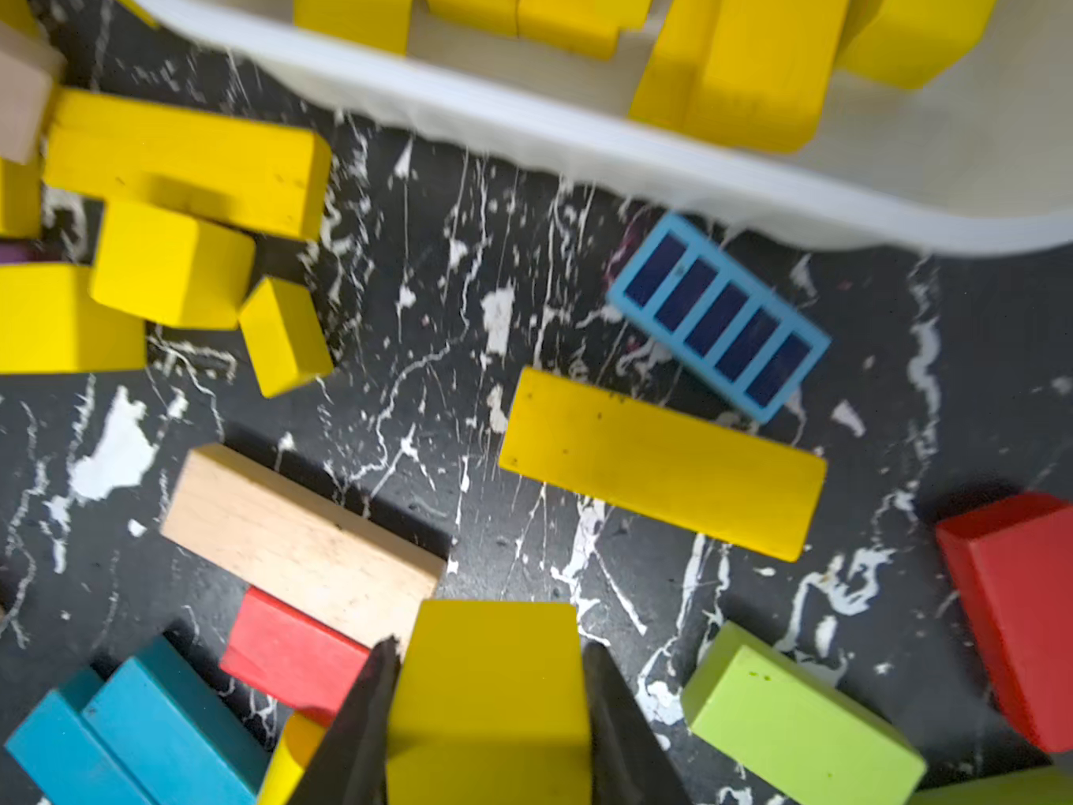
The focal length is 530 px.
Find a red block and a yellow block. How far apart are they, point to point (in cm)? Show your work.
Red block: at (294, 657), depth ≈ 17.0 cm
Yellow block: at (488, 699), depth ≈ 7.9 cm
Difference in the image plane ≈ 7.5 cm
Depth difference = 17.0 - 7.9 = 9.1 cm
Total distance = √(difference in the image plane² + depth difference²) = √(7.5² + 9.1²) = 11.8 cm
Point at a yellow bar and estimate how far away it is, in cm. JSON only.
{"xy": [663, 461], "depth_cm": 15.5}
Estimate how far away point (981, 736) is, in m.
0.163
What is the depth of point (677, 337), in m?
0.153
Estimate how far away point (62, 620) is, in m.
0.194
